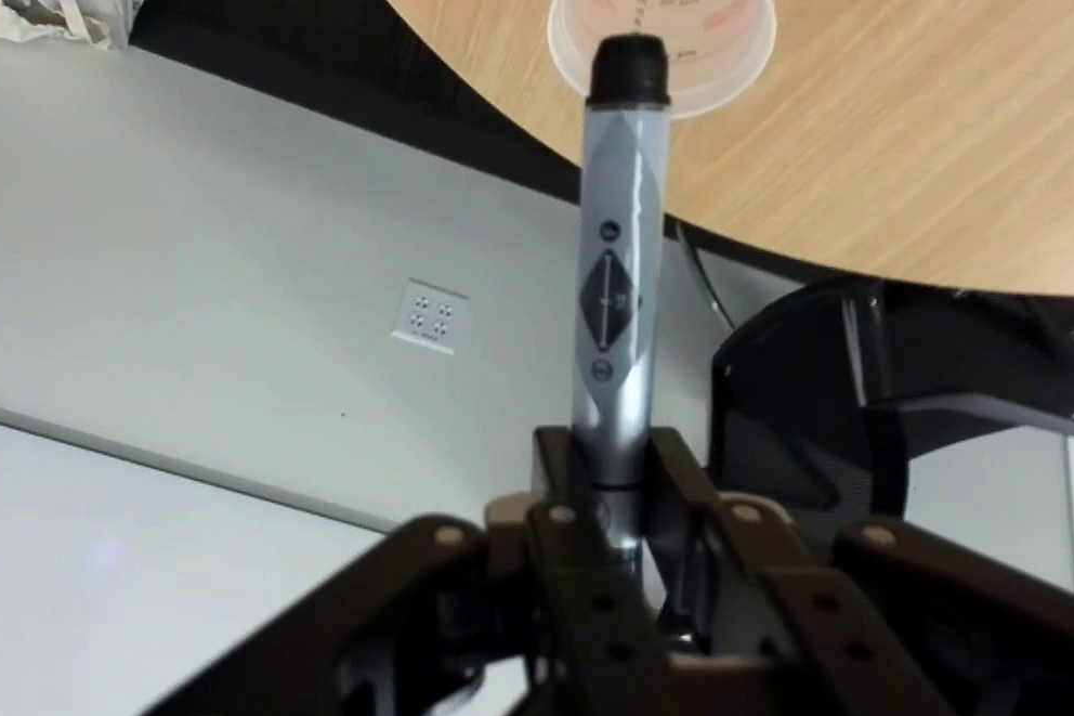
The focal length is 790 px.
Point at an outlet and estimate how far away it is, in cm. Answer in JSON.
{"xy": [430, 317], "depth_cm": 139.2}
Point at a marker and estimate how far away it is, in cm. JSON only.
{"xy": [623, 261], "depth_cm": 14.6}
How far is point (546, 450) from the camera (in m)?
0.159
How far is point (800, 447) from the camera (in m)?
1.289
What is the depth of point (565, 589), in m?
0.100
